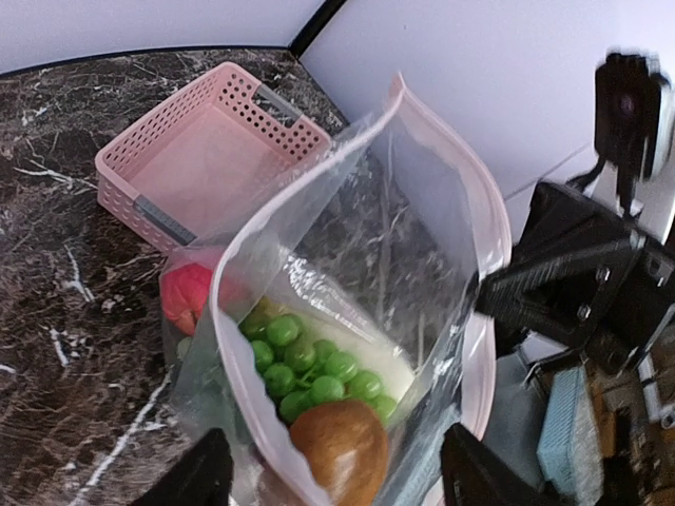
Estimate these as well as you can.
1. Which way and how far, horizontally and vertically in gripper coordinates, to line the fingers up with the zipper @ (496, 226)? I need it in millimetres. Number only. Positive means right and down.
62, -44
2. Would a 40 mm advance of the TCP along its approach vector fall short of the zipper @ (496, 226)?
Yes
